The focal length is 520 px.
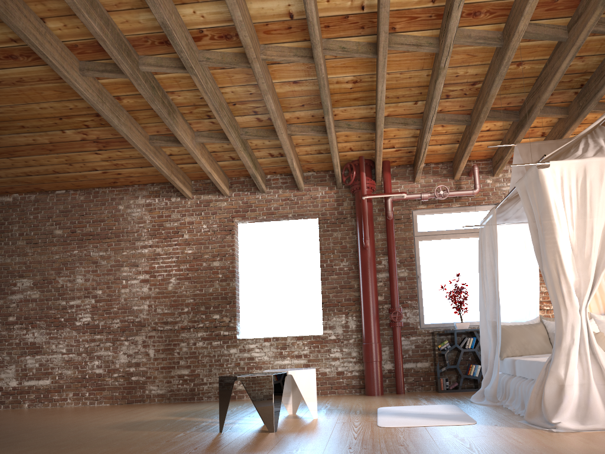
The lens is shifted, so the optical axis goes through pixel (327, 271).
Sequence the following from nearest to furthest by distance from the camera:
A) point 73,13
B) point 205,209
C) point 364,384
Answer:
1. point 73,13
2. point 364,384
3. point 205,209

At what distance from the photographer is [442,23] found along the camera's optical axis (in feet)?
15.2

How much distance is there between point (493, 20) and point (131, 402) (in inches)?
268

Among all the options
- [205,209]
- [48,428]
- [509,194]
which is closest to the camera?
[509,194]

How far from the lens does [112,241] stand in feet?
26.7

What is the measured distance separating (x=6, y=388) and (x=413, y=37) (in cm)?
758

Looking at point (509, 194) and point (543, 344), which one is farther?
point (543, 344)

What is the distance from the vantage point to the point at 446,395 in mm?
6810

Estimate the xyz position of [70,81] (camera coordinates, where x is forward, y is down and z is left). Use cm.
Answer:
(489, -178, 243)

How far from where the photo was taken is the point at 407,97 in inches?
235

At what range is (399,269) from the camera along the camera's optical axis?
771 cm

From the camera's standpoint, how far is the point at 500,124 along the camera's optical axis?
6.73m

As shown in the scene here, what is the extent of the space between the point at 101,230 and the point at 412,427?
238 inches

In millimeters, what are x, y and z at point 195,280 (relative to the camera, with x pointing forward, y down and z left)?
(7939, 128, 2029)

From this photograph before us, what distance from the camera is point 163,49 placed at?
491 cm

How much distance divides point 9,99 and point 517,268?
6064 millimetres

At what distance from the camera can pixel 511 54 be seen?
478cm

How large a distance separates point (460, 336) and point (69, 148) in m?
5.94

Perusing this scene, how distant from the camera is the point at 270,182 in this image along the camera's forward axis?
8.05 m

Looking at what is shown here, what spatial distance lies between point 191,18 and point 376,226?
13.6 feet

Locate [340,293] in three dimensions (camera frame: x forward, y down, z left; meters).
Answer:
(7.74, 0.32, -0.18)

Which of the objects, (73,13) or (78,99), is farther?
(78,99)
